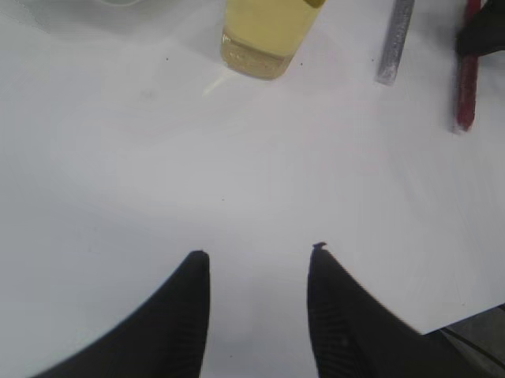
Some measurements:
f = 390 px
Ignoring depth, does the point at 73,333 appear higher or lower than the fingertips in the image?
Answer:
lower
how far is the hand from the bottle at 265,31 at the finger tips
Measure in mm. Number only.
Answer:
195
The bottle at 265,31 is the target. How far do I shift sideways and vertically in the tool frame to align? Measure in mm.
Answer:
right by 5; up by 70
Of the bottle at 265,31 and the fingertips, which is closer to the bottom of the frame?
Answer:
the fingertips
